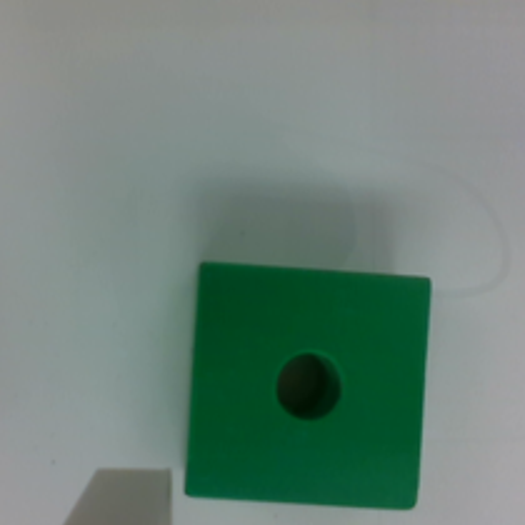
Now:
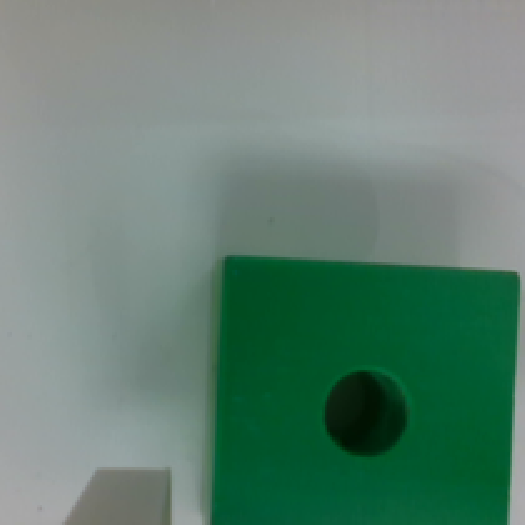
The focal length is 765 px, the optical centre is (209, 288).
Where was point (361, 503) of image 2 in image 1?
[303, 456]
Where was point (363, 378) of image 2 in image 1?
[311, 357]
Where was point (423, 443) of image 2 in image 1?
[353, 410]
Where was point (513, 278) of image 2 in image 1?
[426, 282]
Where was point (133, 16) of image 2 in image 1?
[132, 64]
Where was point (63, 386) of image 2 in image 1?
[72, 363]
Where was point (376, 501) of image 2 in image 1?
[315, 454]
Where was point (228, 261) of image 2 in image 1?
[203, 266]
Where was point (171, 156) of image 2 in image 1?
[161, 178]
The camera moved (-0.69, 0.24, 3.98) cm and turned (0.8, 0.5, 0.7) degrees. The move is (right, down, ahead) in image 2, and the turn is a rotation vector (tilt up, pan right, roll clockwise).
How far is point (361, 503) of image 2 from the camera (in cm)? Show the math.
In image 1: (303, 456)
Lens distortion: small
Corrected for the turn = (303, 456) rotated by (-0.8, -0.5, -0.7) degrees = (299, 466)
Parallax in x = 299 - 361 = -62 px
Pixels from centre = 299 - 209 = 90 px
Depth = (focal length · move right - pixels from centre · move ahead) / parallax = (765 · (-0.69) - 90 · 3.98) / (-62) = (-527.85 - 358.2) / (-62) = -886.05 / (-62) = 14.3 cm
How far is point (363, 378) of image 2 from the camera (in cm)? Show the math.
In image 1: (311, 357)
Lens distortion: small
Corrected for the turn = (311, 357) rotated by (-0.8, -0.5, -0.7) degrees = (305, 366)
Parallax in x = 305 - 363 = -58 px
Pixels from centre = 305 - 209 = 96 px
Depth = (focal length · move right - pixels from centre · move ahead) / parallax = (765 · (-0.69) - 96 · 3.98) / (-58) = (-527.85 - 382.08) / (-58) = -909.93 / (-58) = 15.7 cm
